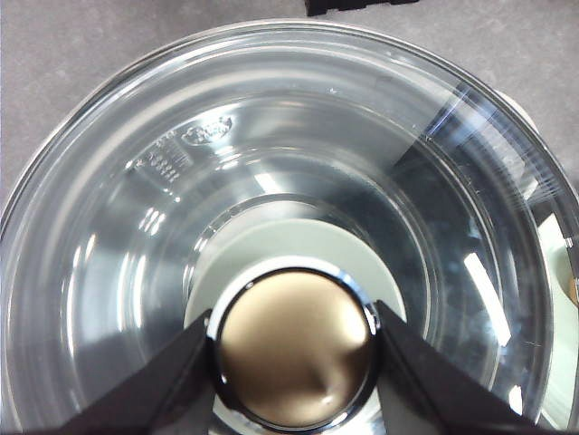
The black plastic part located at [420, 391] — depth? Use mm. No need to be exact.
77 mm.
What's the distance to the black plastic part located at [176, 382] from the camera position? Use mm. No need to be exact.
78 mm.
